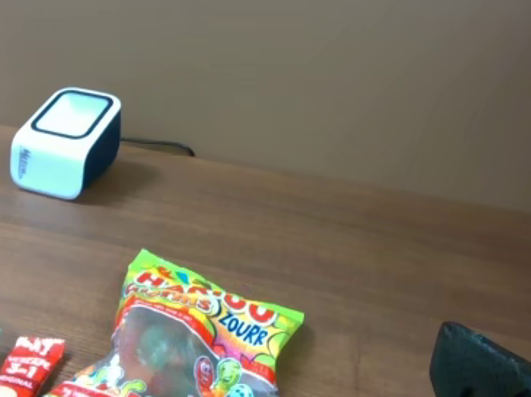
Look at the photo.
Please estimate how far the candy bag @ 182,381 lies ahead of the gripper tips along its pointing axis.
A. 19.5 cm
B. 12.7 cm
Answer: B. 12.7 cm
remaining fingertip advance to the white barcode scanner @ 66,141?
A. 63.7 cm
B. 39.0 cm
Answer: B. 39.0 cm
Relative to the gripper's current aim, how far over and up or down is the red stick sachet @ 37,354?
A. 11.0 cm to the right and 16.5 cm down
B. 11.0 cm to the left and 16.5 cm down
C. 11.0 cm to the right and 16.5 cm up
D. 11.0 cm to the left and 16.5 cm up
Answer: B. 11.0 cm to the left and 16.5 cm down
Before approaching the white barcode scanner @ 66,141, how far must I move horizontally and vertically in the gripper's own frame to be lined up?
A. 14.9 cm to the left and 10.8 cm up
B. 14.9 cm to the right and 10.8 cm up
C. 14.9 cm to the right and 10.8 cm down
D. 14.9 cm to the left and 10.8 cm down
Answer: D. 14.9 cm to the left and 10.8 cm down
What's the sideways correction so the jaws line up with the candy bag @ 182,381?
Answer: 1.4 cm to the left
